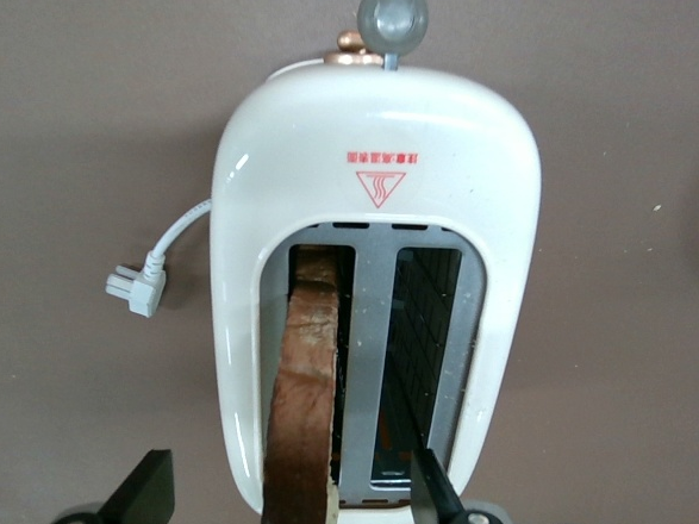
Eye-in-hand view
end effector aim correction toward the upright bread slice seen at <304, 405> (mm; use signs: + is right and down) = [+5, -32]
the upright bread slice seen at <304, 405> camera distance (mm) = 133
